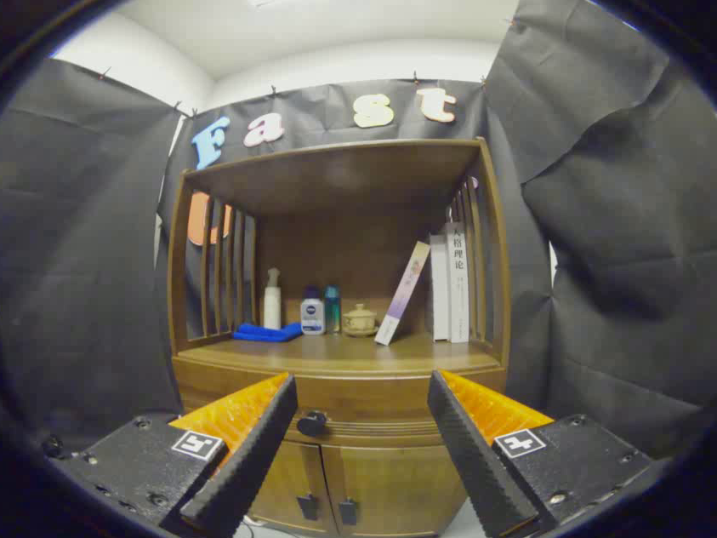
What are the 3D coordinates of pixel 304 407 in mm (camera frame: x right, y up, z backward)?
(-78, -229, -343)

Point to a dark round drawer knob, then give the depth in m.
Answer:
(313, 423), 0.318 m

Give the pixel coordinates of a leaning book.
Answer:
(403, 293)

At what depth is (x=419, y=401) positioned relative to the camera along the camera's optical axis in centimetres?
32.6

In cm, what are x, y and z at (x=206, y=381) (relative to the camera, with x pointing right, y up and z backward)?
(-25.3, -21.4, -36.5)

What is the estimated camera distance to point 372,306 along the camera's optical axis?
76.3cm

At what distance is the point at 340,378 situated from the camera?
0.345 meters

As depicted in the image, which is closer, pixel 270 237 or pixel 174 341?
pixel 174 341

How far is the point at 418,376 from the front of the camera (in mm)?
334

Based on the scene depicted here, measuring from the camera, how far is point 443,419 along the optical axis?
10.8 cm

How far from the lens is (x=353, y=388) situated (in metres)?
0.340

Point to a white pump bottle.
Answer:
(271, 299)

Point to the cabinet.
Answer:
(356, 477)

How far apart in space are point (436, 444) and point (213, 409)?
1.179 ft

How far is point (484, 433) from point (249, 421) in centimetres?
9.2

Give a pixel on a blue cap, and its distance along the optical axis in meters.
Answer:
(313, 315), 0.721 meters

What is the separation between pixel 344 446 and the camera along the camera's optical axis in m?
0.323

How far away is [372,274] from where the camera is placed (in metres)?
0.773

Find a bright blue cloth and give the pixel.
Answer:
(267, 333)

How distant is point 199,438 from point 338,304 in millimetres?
694

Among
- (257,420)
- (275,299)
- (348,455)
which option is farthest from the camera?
(275,299)

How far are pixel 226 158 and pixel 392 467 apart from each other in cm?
121.6

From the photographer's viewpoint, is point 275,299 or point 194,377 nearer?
point 194,377
